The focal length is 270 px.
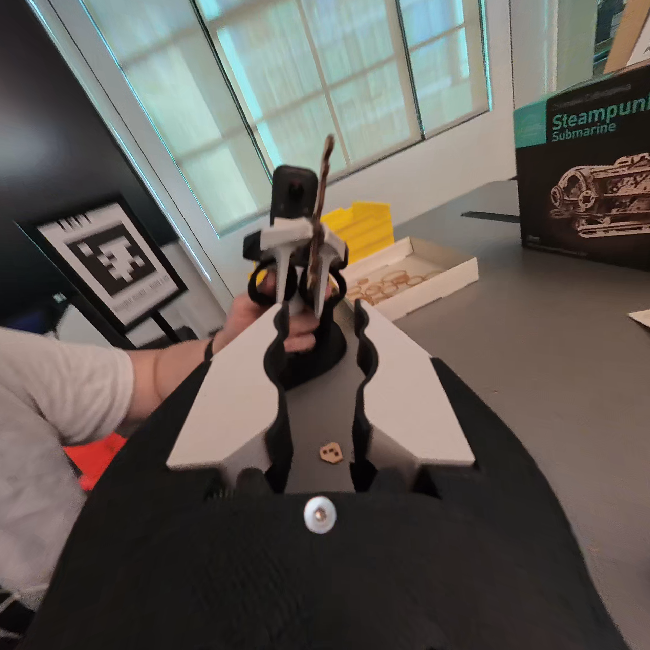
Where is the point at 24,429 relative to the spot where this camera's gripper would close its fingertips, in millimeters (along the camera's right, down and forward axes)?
(-304, 119, 124)

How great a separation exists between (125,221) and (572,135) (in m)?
0.94

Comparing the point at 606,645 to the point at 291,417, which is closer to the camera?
the point at 606,645

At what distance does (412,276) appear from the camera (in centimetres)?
44.9

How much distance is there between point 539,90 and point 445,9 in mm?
1070

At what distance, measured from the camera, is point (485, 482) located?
5.9 cm

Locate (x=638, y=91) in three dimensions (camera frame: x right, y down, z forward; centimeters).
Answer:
(24.7, -18.5, 21.5)

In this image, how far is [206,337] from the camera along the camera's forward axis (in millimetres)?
2792

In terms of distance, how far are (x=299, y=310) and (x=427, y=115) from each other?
330.4cm

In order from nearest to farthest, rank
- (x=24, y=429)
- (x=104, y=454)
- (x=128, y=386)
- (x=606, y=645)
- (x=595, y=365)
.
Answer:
(x=606, y=645) < (x=595, y=365) < (x=24, y=429) < (x=128, y=386) < (x=104, y=454)

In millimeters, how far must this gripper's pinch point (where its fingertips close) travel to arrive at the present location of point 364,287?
346

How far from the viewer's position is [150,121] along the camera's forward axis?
7.332 ft

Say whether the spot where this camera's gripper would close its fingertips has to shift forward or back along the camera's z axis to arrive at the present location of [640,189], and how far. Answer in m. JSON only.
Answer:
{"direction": "forward", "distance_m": 0.089}

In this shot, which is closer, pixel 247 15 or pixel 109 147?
pixel 109 147

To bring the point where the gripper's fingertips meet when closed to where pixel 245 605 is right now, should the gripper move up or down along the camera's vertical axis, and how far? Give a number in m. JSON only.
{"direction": "down", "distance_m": 0.055}

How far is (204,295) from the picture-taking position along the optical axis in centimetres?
271.3

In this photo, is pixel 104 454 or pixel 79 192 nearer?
pixel 79 192

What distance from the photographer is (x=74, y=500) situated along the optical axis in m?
0.29

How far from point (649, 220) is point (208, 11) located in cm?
316.5

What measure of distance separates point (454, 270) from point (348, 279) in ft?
0.69

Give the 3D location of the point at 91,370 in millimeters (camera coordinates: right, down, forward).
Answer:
(-298, 58, 347)

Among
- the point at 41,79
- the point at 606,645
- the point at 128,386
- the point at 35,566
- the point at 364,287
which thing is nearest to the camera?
the point at 606,645

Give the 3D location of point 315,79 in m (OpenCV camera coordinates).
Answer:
(-0.081, -2.131, 2.370)

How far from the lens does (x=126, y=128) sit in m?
2.21

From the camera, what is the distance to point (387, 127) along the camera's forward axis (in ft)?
8.60

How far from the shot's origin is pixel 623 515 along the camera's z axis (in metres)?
0.14

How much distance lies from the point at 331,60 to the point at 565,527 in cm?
324.8
